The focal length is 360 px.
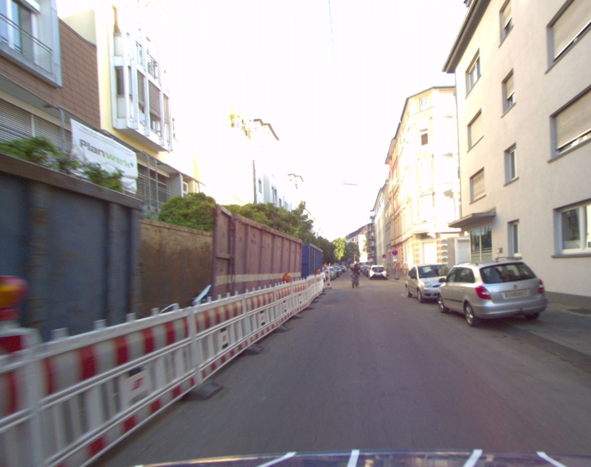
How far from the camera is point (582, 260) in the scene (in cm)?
849

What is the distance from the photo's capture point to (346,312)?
12.2m

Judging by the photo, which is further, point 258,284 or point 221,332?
point 258,284

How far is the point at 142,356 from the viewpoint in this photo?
12.5 ft

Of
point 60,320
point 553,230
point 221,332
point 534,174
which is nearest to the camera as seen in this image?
point 60,320

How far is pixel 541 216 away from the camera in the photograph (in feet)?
34.7

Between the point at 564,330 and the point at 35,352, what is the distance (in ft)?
28.5

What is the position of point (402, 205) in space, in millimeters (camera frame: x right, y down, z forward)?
(13370, -3411, 43251)

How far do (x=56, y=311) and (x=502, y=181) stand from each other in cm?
1483

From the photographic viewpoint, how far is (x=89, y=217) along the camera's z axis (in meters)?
3.80

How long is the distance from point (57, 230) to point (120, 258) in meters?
0.99

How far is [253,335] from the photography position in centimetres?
724

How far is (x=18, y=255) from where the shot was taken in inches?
117

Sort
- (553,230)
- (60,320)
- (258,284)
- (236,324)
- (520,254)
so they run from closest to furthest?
(60,320), (236,324), (258,284), (553,230), (520,254)

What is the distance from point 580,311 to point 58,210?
35.9 ft

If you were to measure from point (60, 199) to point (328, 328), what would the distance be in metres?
7.28

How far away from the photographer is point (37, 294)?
315 centimetres

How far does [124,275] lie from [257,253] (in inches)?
184

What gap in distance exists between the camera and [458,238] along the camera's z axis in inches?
1193

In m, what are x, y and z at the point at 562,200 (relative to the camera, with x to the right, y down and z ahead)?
(7.69, -0.98, 9.35)

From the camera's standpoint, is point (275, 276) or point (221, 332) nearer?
point (221, 332)

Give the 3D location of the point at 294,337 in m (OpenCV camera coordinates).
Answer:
(0.04, 2.47, 8.52)

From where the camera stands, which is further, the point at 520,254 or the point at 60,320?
the point at 520,254
